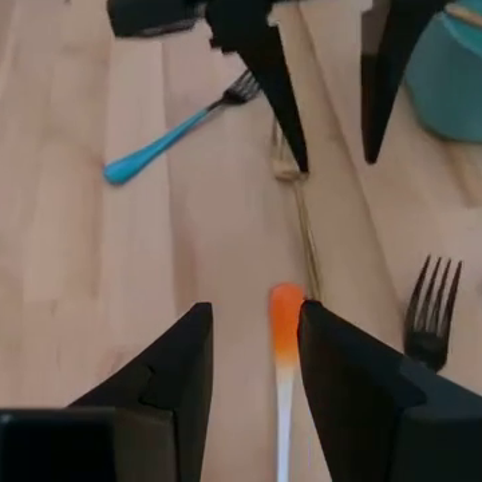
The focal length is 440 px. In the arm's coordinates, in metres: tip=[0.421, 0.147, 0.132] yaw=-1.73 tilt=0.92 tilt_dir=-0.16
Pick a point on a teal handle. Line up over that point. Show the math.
Teal handle: pixel (119, 172)
Where the gripper would land: (237, 421)
Error right in the picture ≈ -0.081 m
Error up in the picture ≈ 0.165 m
Picture right, in the arm's axes = (cos(yaw), sin(yaw)) = (cos(-1.73), sin(-1.73)) = (-0.159, -0.987)
Picture up, in the arm's axes = (-sin(yaw), cos(yaw)) = (0.987, -0.159)
Move = error right × picture right + error up × picture up = -0.081 × (-0.159, -0.987) + 0.165 × (0.987, -0.159) = (0.176, 0.054) m
Target = tip + move = (0.421, 0.147) + (0.176, 0.054) = (0.597, 0.201) m
Distance to move = √(0.176² + 0.054²) = 0.184 m
Lined up before the move (within 0.02 m)? 0.184 ≥ 0.02, so no
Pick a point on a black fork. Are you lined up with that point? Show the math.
Black fork: pixel (429, 309)
Where the gripper would land: (237, 421)
Error right in the picture ≈ 0.119 m
Error up in the picture ≈ 0.065 m
Picture right, in the arm's axes = (cos(yaw), sin(yaw)) = (cos(-1.73), sin(-1.73)) = (-0.159, -0.987)
Picture up, in the arm's axes = (-sin(yaw), cos(yaw)) = (0.987, -0.159)
Move = error right × picture right + error up × picture up = 0.119 × (-0.159, -0.987) + 0.065 × (0.987, -0.159) = (0.045, -0.128) m
Target = tip + move = (0.421, 0.147) + (0.045, -0.128) = (0.466, 0.019) m
Distance to move = √(0.045² + (-0.128)²) = 0.136 m
Lined up (within 0.02 m)? 0.136 ≥ 0.02, so no
